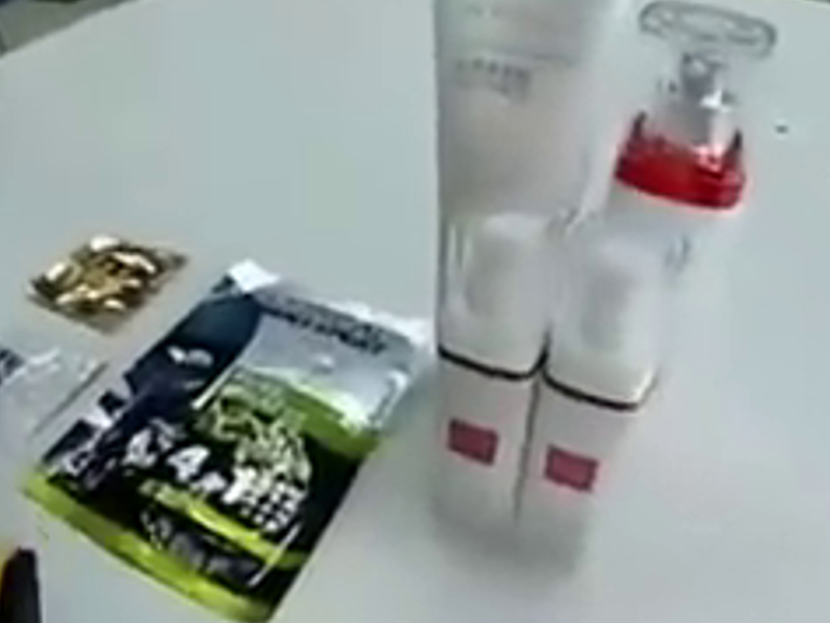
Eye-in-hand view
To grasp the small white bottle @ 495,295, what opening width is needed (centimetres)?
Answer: About 2.8 centimetres, judging by the image.
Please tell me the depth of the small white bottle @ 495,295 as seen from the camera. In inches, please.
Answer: Roughly 7.4 inches from the viewpoint.
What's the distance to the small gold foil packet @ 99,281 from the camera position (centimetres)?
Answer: About 34.8 centimetres from the camera.
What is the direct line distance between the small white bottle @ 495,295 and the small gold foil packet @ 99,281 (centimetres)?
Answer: Roughly 25.2 centimetres.
